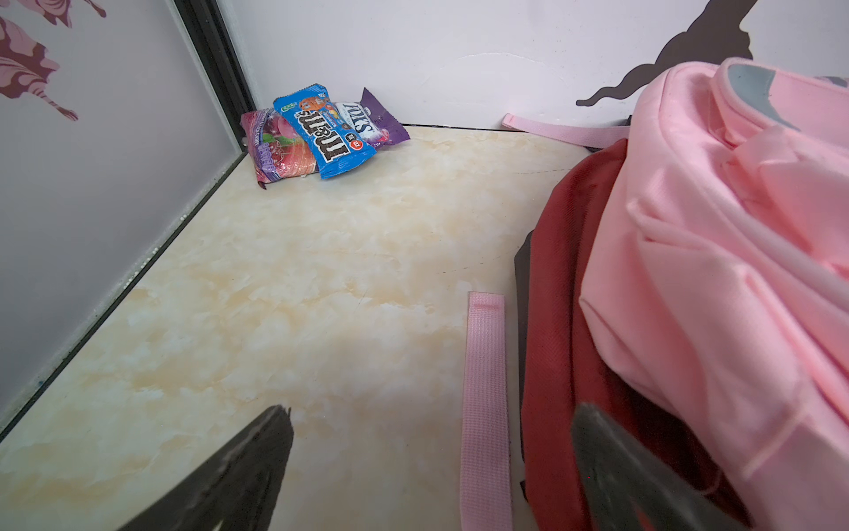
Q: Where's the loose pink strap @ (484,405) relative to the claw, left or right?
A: Right.
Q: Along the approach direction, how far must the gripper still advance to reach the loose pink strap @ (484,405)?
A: 56 mm.
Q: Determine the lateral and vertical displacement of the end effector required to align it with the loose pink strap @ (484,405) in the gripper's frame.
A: Right: 34 mm, then down: 61 mm.
